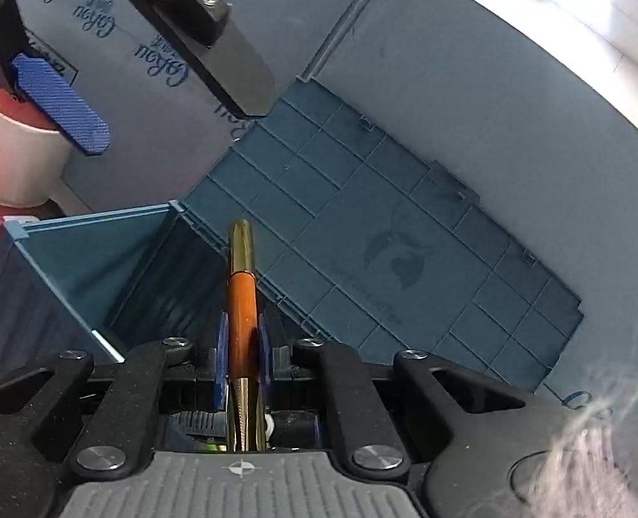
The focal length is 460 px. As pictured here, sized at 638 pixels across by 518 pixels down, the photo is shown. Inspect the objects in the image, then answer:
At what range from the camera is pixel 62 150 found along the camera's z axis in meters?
0.28

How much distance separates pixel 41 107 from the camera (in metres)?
0.17

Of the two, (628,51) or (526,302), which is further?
(628,51)

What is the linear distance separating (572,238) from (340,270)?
0.12 meters

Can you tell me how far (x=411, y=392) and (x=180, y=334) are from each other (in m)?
0.18

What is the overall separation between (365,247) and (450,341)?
0.06 meters

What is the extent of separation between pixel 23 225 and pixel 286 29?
20.8 centimetres

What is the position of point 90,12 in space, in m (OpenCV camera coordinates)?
(-0.181, -0.200, 0.312)

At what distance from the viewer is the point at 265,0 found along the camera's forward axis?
273 mm

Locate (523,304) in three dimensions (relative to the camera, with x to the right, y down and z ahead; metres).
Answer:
(0.104, 0.025, 0.223)

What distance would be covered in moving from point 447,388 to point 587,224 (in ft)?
0.59

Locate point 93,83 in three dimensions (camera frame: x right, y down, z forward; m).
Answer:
(-0.176, -0.139, 0.323)

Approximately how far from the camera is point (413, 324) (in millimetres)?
223

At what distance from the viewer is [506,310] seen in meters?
0.22

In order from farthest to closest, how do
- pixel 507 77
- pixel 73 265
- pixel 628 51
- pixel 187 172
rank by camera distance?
1. pixel 628 51
2. pixel 187 172
3. pixel 507 77
4. pixel 73 265

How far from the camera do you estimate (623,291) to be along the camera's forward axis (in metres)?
0.22

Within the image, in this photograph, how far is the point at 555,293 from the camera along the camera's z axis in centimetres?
22.4

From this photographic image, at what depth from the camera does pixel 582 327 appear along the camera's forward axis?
0.23 meters

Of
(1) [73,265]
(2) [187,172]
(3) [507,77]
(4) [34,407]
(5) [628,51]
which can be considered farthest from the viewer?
(5) [628,51]

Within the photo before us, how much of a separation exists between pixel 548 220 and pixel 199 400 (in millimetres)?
201

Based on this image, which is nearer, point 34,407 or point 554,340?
point 34,407

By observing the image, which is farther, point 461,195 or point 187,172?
point 187,172

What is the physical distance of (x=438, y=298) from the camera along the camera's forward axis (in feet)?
0.74
